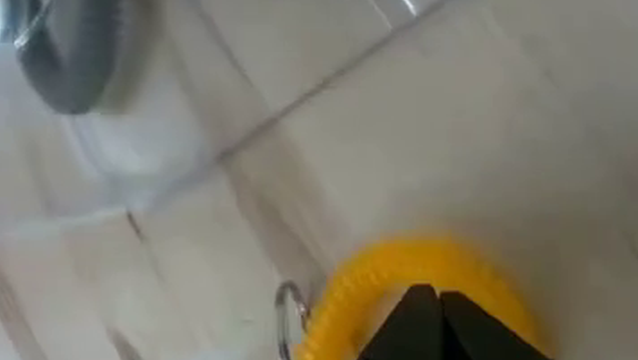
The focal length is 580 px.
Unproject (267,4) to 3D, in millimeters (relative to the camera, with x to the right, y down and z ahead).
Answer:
(-12, -41, 141)

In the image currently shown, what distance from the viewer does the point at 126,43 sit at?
0.17 meters

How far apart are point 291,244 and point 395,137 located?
0.04m

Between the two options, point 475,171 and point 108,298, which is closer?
point 475,171

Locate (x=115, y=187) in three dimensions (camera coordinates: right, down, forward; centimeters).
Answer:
(-5.7, 0.2, 17.3)

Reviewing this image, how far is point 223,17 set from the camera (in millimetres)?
149

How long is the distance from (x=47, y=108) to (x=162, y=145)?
1.95 inches

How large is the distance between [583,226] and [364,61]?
2.27 inches

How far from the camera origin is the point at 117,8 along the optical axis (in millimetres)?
167

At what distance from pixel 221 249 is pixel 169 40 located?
2.23 inches

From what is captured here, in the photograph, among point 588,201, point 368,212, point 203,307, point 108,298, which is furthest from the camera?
point 108,298

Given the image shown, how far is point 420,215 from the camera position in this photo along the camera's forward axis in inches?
4.76

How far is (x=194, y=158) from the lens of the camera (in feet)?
0.51

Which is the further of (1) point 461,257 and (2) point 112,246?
(2) point 112,246

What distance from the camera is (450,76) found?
11.7cm

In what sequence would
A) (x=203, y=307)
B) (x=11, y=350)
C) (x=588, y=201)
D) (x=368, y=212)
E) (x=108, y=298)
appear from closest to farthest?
(x=588, y=201)
(x=368, y=212)
(x=203, y=307)
(x=108, y=298)
(x=11, y=350)

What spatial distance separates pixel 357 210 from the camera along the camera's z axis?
0.13 meters

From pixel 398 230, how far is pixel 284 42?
5.2 centimetres

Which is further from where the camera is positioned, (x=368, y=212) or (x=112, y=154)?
(x=112, y=154)

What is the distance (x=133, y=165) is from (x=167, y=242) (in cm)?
2.4

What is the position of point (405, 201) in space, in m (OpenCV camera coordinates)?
(0.019, 0.005, 0.123)

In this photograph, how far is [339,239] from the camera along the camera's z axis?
0.13 meters

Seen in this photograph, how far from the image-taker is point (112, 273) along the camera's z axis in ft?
0.57
